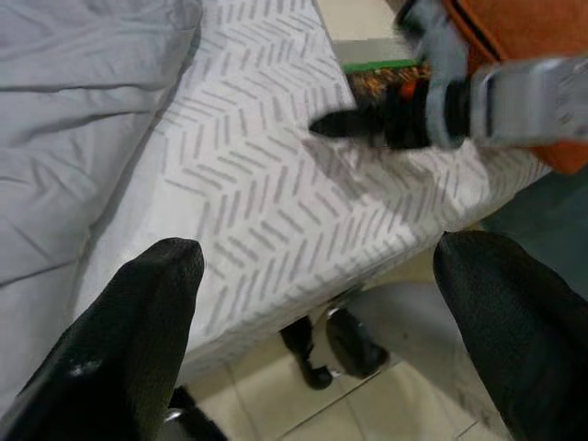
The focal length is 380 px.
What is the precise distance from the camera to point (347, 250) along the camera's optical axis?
0.35m

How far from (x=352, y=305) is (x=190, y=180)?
25.8 centimetres

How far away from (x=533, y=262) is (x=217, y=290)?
0.26m

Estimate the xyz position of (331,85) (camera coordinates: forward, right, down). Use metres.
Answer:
(0.397, 0.037, -0.141)

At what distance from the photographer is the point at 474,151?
431mm

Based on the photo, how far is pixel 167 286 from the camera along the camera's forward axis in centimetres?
7.6

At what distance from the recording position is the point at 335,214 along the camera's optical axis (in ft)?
1.16

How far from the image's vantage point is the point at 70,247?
0.24 m

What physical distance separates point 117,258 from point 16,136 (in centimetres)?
10.5

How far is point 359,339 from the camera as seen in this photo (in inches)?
17.41

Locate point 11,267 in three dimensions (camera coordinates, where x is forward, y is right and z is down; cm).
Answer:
(21.2, -16.5, 2.9)

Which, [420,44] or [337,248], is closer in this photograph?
[420,44]

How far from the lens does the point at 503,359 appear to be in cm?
7.2

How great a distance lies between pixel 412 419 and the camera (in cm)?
79.4

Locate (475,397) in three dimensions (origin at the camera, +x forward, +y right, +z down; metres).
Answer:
(0.298, 0.145, 0.146)

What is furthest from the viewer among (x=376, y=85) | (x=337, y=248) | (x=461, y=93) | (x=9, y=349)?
(x=376, y=85)

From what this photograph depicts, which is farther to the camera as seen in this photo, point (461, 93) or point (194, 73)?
point (194, 73)

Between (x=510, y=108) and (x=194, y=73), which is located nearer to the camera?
(x=510, y=108)

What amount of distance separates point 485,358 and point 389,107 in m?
0.24

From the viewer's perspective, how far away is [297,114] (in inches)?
14.65

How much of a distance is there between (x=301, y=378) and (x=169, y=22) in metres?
0.67

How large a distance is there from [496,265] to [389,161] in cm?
32.2

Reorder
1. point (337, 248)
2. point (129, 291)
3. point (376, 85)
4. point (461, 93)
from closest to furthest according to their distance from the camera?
point (129, 291), point (461, 93), point (337, 248), point (376, 85)
